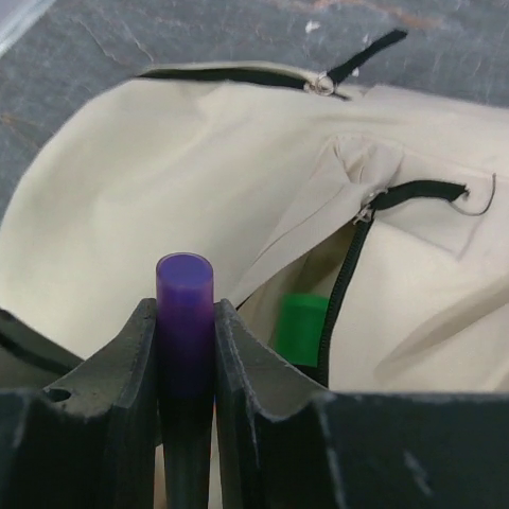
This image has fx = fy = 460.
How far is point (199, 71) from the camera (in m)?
0.285
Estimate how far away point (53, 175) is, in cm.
27.6
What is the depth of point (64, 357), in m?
0.142
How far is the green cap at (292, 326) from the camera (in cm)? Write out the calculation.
Physical size ~ 1.9 cm
Edges: (276, 324), (320, 332)
Size in the image = sqrt((320 - 276)**2 + (332 - 324)**2) = 45 px
Depth = focal length * physical size / size in the image = 460 * 1.9 / 45 = 19.4 cm
